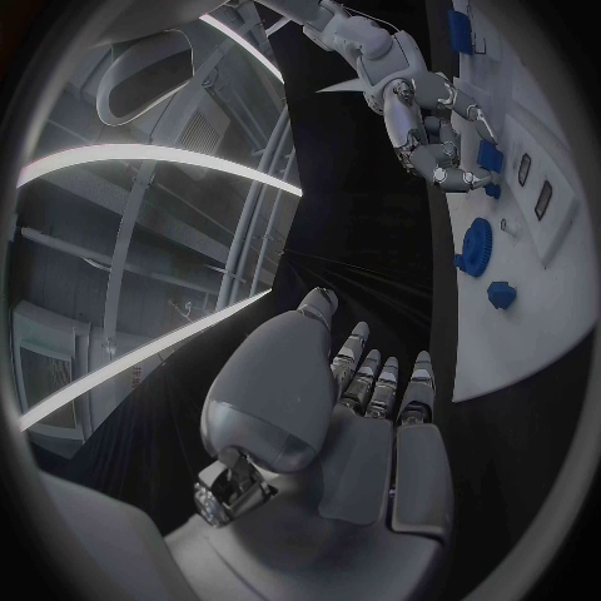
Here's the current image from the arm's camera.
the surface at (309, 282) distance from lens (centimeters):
129
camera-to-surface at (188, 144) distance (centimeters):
156
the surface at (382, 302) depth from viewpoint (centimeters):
104
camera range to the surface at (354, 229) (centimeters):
136
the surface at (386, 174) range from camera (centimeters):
114
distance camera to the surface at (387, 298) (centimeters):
105
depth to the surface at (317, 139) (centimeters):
122
